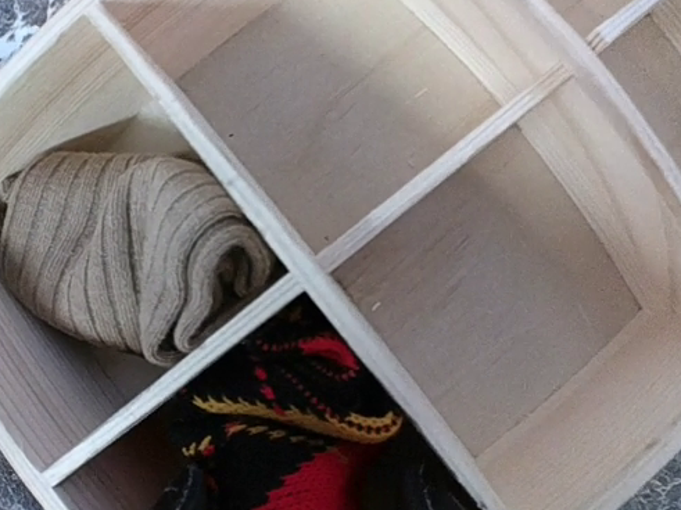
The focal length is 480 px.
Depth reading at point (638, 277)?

It's roughly 4.8 in from the lens.

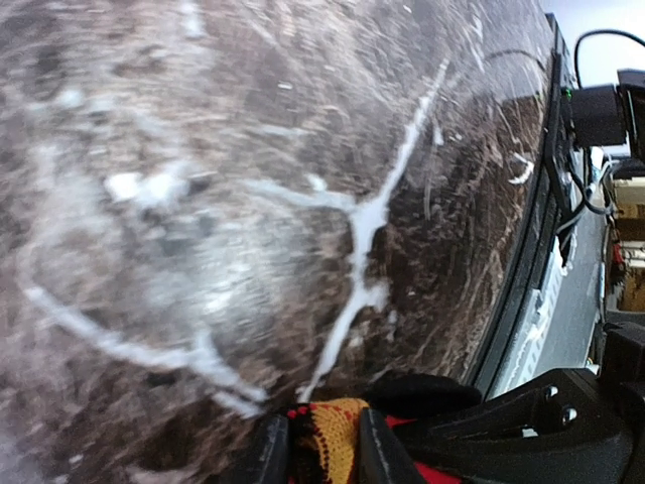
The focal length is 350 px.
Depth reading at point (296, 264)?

It's roughly 3.9 in from the lens.

